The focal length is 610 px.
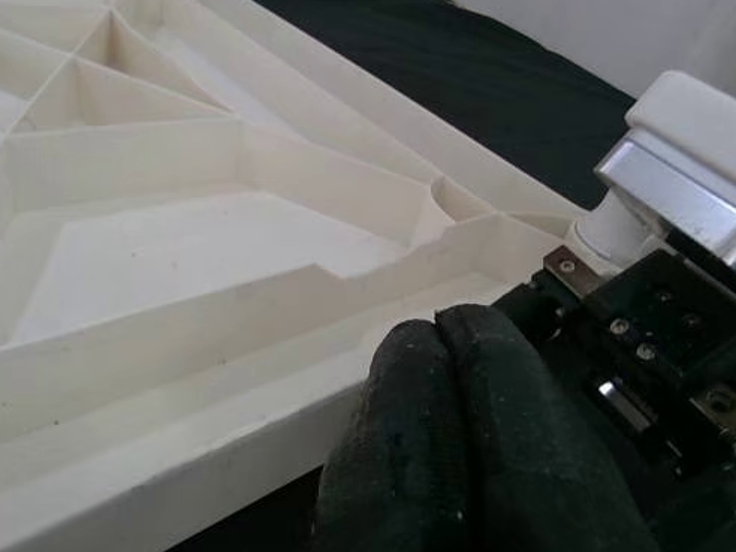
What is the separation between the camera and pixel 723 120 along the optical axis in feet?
0.366

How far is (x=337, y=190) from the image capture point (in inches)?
9.32

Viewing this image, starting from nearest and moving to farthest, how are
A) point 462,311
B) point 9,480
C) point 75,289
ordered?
point 462,311
point 9,480
point 75,289

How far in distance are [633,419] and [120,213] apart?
176 mm

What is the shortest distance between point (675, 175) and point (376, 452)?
9.1 centimetres

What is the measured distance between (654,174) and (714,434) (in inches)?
2.62

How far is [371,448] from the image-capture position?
65mm

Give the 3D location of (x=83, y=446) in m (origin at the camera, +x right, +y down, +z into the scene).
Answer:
(-0.062, 0.037, 0.136)

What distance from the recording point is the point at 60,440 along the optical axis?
0.446 feet

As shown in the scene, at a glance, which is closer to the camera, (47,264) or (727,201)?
(727,201)

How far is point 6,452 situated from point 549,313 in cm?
14.1

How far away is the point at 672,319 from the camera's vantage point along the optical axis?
0.496 ft

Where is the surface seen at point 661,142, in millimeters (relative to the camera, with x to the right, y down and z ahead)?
(60, -27, 121)

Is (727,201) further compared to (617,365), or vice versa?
(617,365)

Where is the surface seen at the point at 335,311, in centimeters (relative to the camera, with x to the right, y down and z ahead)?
(-0.9, 1.1, 18.1)

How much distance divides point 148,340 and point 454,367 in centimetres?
9.5

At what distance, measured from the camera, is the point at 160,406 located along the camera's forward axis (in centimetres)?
14.9

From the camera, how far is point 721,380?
0.478ft

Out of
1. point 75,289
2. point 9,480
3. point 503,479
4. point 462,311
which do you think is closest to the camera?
point 503,479

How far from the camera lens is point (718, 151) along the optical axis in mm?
112

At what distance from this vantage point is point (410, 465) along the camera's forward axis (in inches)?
2.44

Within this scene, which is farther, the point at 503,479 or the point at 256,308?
the point at 256,308
